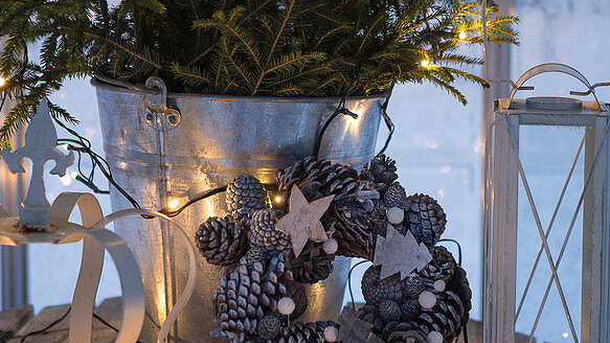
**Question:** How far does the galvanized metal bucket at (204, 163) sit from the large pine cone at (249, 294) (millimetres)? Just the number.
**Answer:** 131

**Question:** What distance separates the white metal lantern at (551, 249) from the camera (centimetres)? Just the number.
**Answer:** 114.6

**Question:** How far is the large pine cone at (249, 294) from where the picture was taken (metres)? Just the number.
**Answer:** 1.125

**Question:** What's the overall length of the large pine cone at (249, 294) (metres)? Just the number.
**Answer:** 0.077

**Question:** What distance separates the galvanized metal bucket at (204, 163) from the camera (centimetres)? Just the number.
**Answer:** 119.8

